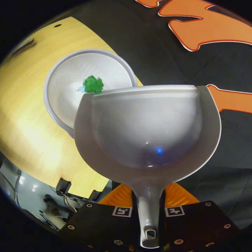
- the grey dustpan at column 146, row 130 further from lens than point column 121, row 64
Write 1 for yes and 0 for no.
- 0
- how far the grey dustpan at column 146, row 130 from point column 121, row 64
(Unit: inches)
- 10.0 inches.
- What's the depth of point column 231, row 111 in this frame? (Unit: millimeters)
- 300 millimeters.
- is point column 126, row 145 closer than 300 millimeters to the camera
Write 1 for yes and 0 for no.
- 1
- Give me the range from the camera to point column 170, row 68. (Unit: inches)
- 15.1 inches.
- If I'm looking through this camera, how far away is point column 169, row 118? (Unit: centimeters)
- 16.6 centimeters.
